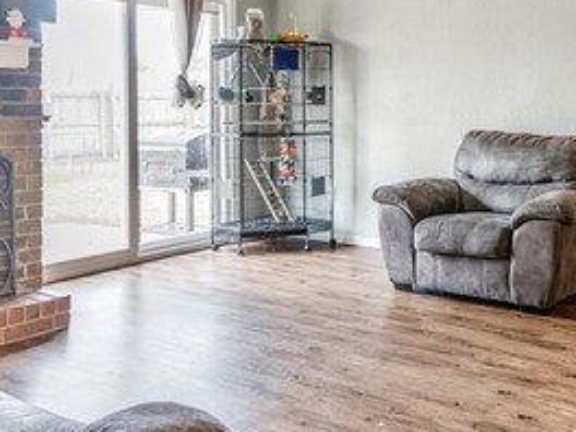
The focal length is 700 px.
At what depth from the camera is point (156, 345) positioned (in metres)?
3.56

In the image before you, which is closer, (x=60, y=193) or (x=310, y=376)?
(x=310, y=376)

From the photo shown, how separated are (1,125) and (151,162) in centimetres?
159

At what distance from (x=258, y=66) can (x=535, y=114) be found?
2.31 metres

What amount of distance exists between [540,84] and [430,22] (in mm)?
987

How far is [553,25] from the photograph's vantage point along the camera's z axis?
4224mm

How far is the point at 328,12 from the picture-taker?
557 centimetres

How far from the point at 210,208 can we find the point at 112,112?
120cm

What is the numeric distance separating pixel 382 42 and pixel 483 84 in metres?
0.94

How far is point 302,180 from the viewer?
588cm

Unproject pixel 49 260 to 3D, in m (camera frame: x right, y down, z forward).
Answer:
(-1.43, 0.23, 4.91)

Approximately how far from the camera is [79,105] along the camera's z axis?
16.3ft

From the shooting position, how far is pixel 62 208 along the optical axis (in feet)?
16.4

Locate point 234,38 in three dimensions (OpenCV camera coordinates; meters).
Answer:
(-0.42, -1.43, 5.68)

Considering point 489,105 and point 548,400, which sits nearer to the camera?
point 548,400

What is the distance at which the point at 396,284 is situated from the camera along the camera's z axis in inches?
168

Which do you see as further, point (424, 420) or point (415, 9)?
point (415, 9)

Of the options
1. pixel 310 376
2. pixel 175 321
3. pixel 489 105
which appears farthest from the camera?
pixel 489 105

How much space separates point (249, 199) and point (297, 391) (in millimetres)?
3142

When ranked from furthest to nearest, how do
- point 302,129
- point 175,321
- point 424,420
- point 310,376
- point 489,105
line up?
point 302,129 → point 489,105 → point 175,321 → point 310,376 → point 424,420

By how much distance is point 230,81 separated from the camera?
5648mm

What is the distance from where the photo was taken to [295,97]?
19.0 ft

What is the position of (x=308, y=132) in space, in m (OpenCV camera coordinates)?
(0.18, -0.70, 5.81)
